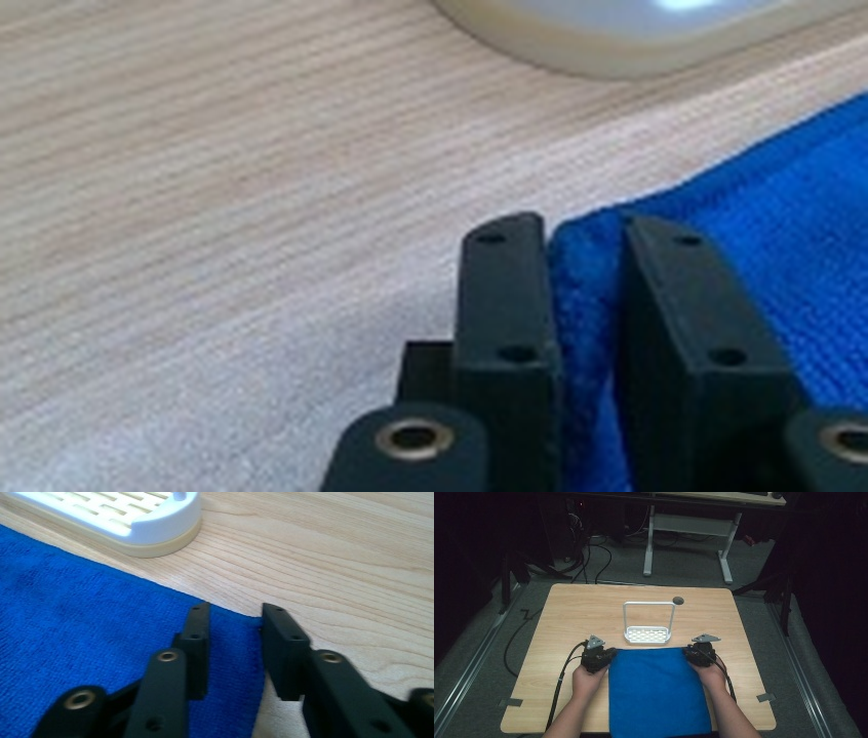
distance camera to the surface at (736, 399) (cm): 7
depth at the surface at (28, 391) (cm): 11
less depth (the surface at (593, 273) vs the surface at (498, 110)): surface at (593, 273)
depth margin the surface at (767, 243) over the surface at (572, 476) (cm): 4
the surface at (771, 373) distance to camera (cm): 7
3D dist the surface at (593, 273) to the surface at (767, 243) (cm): 4
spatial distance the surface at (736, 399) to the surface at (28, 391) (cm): 8
